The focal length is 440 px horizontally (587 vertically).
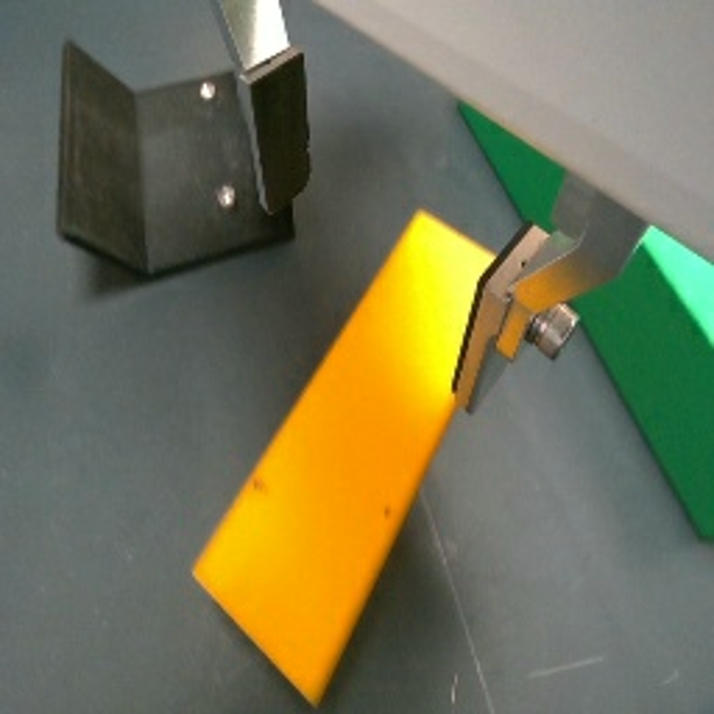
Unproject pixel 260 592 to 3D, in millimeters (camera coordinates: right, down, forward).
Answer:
(-28, 55, 136)

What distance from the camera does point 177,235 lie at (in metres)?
0.229

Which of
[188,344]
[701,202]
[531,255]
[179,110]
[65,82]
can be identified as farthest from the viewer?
[179,110]

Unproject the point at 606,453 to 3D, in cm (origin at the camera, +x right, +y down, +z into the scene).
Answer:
(11.4, 3.2, 19.2)

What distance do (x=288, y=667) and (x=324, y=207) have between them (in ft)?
0.592

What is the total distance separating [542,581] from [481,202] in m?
0.158

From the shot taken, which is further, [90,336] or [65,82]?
[65,82]

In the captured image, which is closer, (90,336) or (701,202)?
(701,202)

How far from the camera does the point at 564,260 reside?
0.096 m

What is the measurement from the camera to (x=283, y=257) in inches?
9.19

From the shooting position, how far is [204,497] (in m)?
0.180

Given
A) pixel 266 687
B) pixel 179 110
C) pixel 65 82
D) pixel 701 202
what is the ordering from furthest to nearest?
pixel 179 110 → pixel 65 82 → pixel 266 687 → pixel 701 202

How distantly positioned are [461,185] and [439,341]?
0.377 feet

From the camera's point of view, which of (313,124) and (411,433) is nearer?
(411,433)

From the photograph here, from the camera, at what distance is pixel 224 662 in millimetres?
156

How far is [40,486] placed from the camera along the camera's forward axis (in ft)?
0.593

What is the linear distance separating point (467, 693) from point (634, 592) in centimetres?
7.4

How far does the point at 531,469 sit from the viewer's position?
188 millimetres

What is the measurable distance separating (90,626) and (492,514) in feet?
0.521

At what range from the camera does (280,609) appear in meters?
0.134

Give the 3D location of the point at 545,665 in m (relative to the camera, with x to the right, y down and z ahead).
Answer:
(0.072, 0.085, 0.157)

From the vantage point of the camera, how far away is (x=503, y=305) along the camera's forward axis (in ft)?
0.360

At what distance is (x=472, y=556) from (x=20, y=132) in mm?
321
